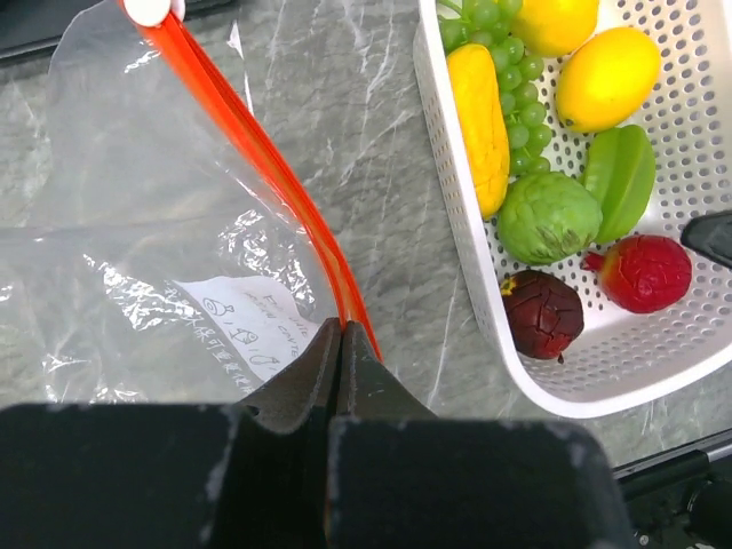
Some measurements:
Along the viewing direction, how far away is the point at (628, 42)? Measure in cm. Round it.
Depth: 33 cm.
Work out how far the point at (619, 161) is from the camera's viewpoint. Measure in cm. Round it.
Roughly 35 cm from the viewpoint.
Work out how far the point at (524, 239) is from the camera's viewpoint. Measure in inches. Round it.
It's roughly 13 in from the lens.
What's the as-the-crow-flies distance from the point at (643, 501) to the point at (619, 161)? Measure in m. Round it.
It comes to 0.32 m.
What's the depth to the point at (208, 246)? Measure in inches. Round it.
About 13 in from the camera.
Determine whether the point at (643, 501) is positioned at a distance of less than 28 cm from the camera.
No
